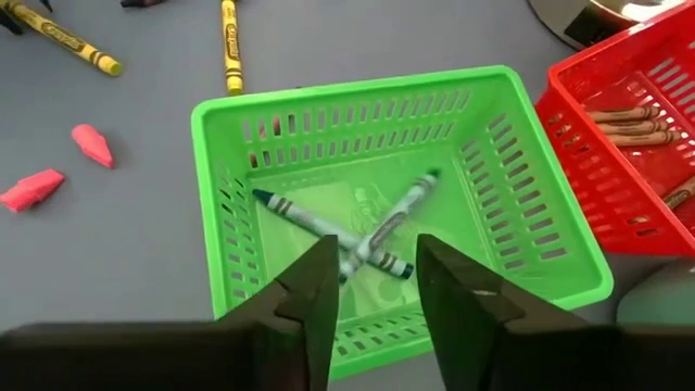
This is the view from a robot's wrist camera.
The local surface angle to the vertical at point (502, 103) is 9 deg.
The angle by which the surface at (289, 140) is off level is 80 deg.
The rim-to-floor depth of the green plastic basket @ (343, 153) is 0.055 metres.
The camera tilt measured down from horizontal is 69 deg.
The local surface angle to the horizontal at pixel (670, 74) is 78 deg.
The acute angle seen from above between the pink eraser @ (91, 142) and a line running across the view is 42 deg.
